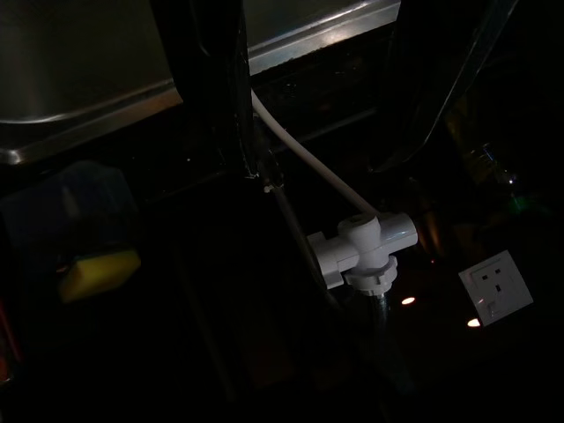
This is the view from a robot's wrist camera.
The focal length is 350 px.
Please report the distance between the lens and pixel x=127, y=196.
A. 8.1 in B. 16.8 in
B. 16.8 in

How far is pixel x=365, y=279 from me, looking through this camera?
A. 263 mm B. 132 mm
A. 263 mm

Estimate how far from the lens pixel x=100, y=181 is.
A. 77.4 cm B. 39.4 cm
B. 39.4 cm

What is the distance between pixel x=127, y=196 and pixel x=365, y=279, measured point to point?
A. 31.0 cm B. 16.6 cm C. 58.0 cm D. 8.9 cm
A. 31.0 cm

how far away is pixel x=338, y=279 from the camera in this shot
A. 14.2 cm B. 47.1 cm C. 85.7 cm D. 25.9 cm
D. 25.9 cm

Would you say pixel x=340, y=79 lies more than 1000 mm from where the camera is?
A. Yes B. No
B. No

